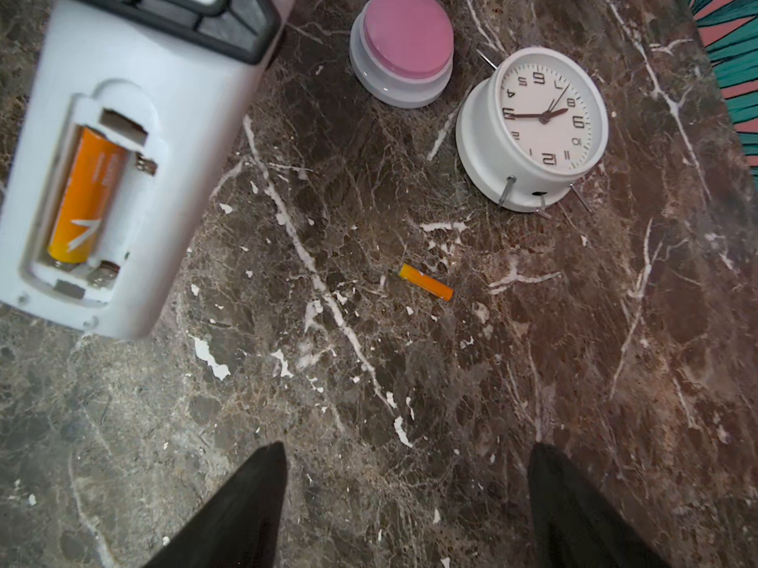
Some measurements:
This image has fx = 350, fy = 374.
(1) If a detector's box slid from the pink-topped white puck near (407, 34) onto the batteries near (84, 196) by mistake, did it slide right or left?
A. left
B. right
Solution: A
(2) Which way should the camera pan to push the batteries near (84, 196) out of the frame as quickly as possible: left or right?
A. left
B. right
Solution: B
